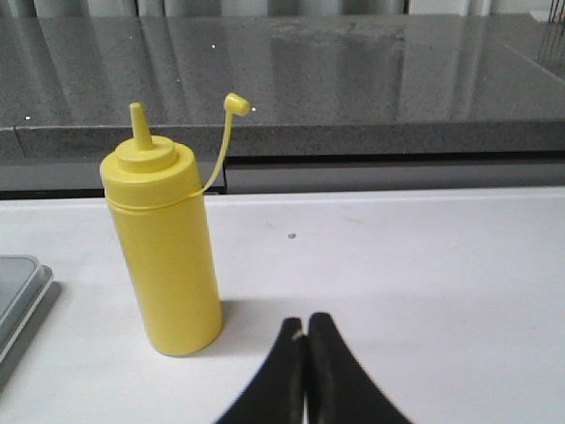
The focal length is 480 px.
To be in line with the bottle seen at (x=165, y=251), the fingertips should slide 4 in to the left.
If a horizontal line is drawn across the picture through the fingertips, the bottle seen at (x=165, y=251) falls above it.
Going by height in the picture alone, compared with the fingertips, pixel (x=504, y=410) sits lower.
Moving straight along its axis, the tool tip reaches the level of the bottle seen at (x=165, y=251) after 8 in.
